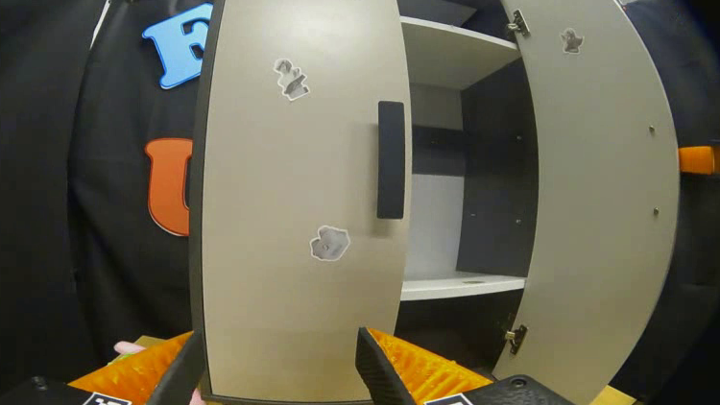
Q: From this vantage point, how far off is the dark vertical handle at 390,159?
[A] 14.7 cm
[B] 31.1 cm
A: [B] 31.1 cm
Q: From this vantage point, how far off is the spot at 117,371?
[A] 7.0 cm
[B] 12.1 cm
[C] 4.0 cm
[D] 21.0 cm
A: [A] 7.0 cm
Q: From this vantage point, how far off is the spot at 177,74?
[A] 105.0 cm
[B] 63.8 cm
A: [B] 63.8 cm
